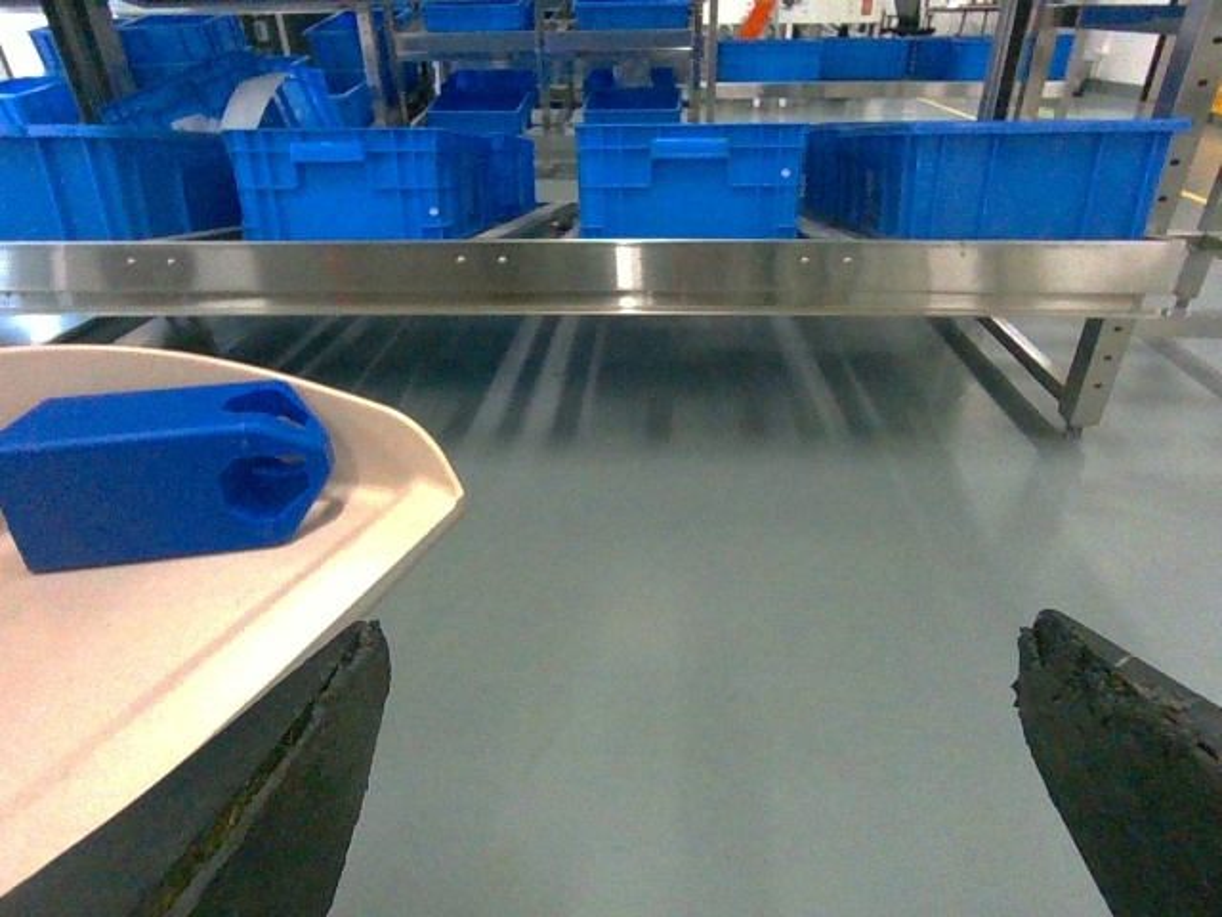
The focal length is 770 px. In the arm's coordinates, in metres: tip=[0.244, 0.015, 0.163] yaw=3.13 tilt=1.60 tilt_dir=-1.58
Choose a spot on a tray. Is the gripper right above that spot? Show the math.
Tray: pixel (191, 610)
Going straight down, the gripper lands: below the image
Error right in the image ≈ -0.145 m
Error up in the image ≈ 0.106 m
Image right, in the arm's axes = (cos(yaw), sin(yaw)) = (cos(3.13), sin(3.13)) = (-1.000, 0.012)
Image up, in the arm's axes = (-sin(yaw), cos(yaw)) = (-0.012, -1.000)
Move = error right × image right + error up × image up = -0.145 × (-1.000, 0.012) + 0.106 × (-0.012, -1.000) = (0.144, -0.108) m
New position = tip + move = (0.244, 0.015) + (0.144, -0.108) = (0.388, -0.093) m
Length of the move = √(0.144² + (-0.108)²) = 0.180 m
Lined up (within 0.02 m)? 0.180 ≥ 0.02, so no
